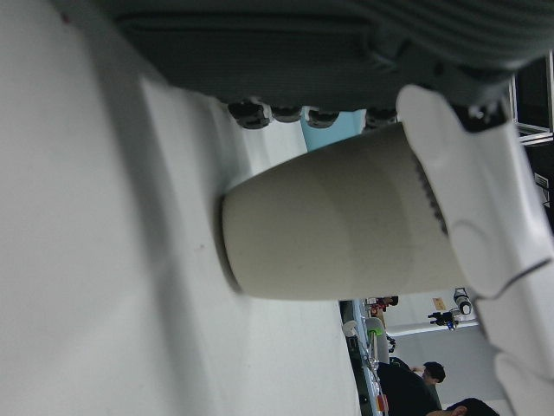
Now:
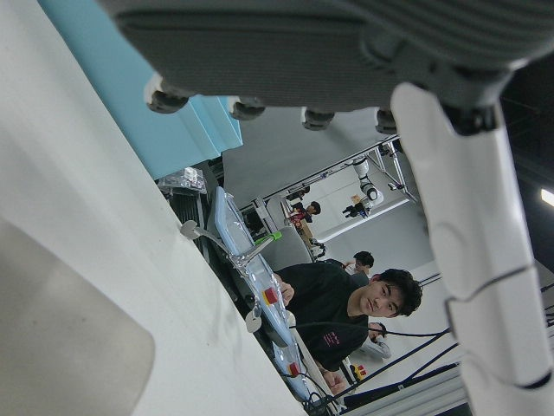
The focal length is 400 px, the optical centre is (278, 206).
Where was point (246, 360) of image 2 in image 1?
out of view
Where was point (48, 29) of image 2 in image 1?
[303, 147]
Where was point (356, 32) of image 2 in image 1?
on the gripper
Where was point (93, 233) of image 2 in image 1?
[318, 330]
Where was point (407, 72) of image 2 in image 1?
on the gripper
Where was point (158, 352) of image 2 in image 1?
out of view
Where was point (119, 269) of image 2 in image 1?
[325, 364]
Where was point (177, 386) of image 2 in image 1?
out of view
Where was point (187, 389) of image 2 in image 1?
out of view
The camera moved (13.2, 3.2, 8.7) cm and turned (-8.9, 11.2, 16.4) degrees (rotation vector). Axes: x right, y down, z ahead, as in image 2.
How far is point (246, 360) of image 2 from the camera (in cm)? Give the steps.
Same point in image 1: out of view, so can't triangulate
Depth ≈ 53.4 cm
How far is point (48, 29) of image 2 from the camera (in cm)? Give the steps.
Same point in image 1: (303, 147)
Lens distortion: small
Without the rotation = (303, 147) rotated by (8.9, -11.2, -16.4) degrees = (197, 88)
Shift in x = 197 - 48 = 149 px
Pixels from centre = 197 - 278 = -81 px
Depth = (focal length * move right - pixels from centre * move ahead) / shift = (400 * 13.2 - (-81) * 8.7) / 149 = (5280 - (-704.7)) / 149 = 5984.7 / 149 = 40.2 cm
